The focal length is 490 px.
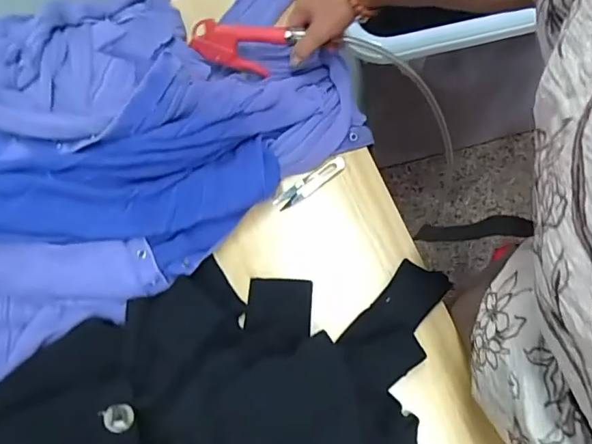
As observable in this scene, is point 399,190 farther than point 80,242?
Yes

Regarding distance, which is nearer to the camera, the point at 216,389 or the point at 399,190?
the point at 216,389

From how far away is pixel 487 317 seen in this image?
42.0cm

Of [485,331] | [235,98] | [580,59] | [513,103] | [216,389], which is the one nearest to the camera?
[580,59]

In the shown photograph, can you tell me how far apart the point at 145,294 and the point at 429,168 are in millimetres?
1016

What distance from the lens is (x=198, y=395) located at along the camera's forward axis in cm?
49.3

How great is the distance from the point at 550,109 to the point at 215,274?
0.426m

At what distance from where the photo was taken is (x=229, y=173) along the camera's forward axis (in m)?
0.589

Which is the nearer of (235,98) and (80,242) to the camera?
(80,242)

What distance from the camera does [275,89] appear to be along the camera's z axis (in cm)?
61.8

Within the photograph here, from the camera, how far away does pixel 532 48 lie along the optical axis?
100.0cm

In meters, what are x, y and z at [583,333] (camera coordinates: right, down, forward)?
(0.155, 0.060, 0.253)

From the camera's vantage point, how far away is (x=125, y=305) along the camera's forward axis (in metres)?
0.542

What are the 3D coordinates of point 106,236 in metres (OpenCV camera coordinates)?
(-0.199, 0.015, 0.528)

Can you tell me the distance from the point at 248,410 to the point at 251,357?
2.06 inches

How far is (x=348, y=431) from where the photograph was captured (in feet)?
1.598

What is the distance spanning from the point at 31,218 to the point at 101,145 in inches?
3.82

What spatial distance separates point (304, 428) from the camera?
1.567 ft

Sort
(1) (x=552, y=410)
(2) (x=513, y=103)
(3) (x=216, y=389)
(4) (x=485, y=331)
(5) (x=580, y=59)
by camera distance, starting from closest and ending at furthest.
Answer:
(5) (x=580, y=59) → (1) (x=552, y=410) → (4) (x=485, y=331) → (3) (x=216, y=389) → (2) (x=513, y=103)

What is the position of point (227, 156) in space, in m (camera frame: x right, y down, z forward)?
(-0.081, -0.078, 0.588)

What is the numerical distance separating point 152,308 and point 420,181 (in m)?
0.987

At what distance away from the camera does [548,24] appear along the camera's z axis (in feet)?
0.868

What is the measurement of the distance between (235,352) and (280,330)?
54 millimetres
